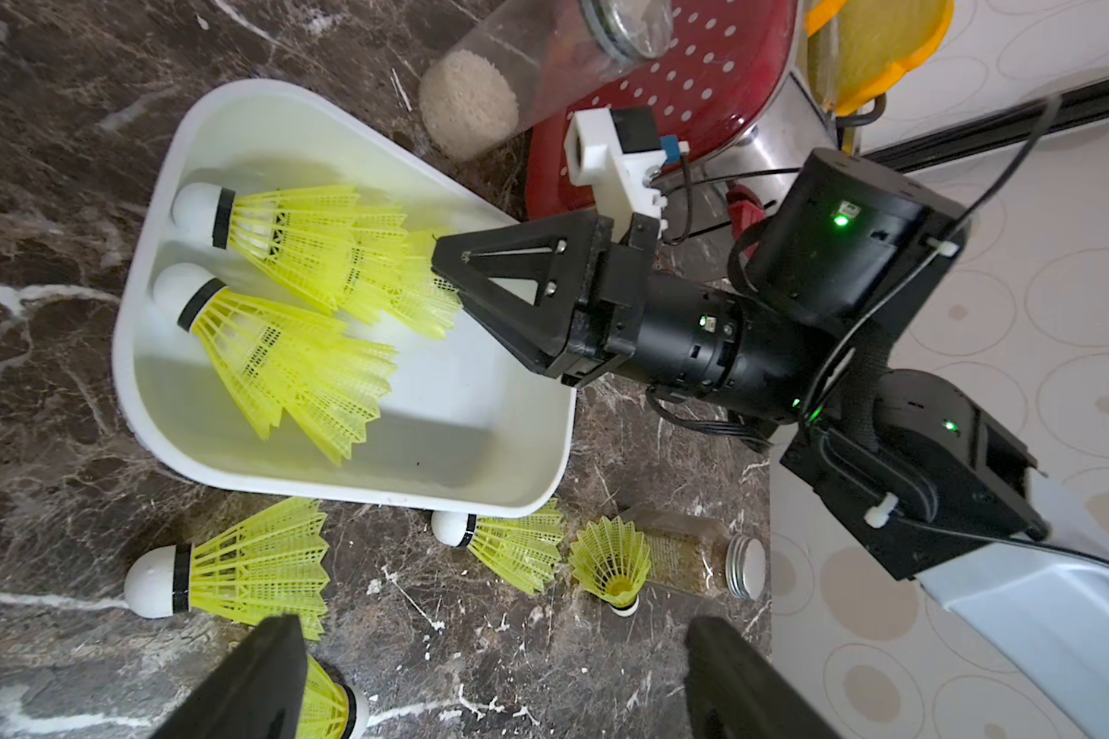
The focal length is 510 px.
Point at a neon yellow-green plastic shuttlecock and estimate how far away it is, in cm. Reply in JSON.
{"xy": [608, 551], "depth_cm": 41.5}
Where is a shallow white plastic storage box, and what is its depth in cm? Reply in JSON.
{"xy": [466, 447], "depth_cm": 35.1}
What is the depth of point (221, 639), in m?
0.246
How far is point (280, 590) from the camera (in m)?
0.220
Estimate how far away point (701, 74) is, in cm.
31.4
